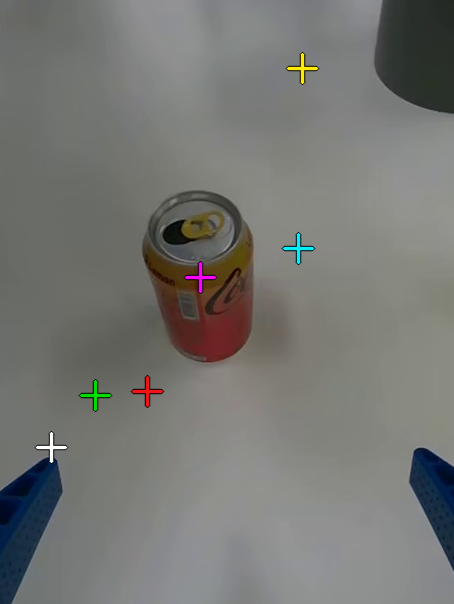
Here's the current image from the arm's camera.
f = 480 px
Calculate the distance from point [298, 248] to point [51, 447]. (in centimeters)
25.4
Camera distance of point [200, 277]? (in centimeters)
27.1
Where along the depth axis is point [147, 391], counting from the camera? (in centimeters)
35.1
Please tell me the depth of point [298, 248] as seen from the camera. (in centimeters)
42.4
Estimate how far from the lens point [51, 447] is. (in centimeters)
32.7
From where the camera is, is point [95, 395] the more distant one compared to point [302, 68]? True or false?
false
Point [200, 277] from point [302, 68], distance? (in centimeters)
39.7
